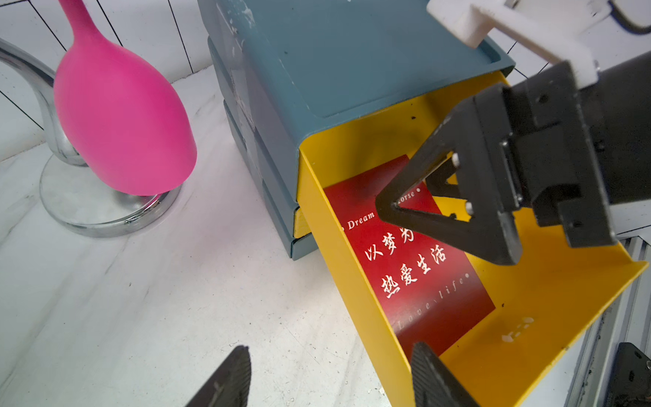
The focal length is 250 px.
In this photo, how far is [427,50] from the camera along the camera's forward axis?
6.87 inches

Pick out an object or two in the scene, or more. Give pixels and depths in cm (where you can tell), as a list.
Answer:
- pink goblet (119, 115): 15.4 cm
- yellow drawer (535, 296)
- postcards (419, 265): 18.9 cm

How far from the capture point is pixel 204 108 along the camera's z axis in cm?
39.3

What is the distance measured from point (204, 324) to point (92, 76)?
0.772ft

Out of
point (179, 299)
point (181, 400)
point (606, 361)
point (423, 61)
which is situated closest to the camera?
point (423, 61)

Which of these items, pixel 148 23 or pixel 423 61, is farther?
pixel 148 23

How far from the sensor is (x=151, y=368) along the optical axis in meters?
0.250

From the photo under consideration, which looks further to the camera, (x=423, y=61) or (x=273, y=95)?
(x=423, y=61)

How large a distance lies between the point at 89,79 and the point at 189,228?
20.4 cm

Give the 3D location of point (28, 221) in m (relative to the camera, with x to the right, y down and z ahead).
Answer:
(-0.342, 0.020, 0.284)

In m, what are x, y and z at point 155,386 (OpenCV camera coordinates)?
(-0.171, 0.172, 0.244)

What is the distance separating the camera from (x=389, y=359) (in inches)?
5.30

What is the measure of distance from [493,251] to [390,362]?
0.078 metres

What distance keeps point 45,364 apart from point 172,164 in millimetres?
229

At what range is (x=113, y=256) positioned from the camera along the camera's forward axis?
28.6cm

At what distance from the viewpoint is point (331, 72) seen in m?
0.148

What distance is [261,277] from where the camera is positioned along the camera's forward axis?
0.305 m

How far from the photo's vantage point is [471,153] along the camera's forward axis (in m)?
0.106
